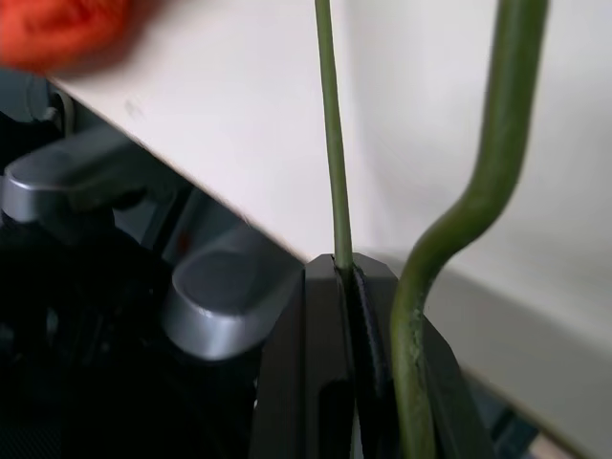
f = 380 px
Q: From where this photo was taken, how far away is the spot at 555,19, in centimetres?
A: Maybe 9.8 cm.
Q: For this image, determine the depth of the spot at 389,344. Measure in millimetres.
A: It's about 63 mm away.
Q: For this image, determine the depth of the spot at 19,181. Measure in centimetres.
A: About 33.9 cm.
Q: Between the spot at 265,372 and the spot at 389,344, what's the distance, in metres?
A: 0.021 m or so.
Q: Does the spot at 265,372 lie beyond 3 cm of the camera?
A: yes
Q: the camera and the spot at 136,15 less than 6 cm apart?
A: no
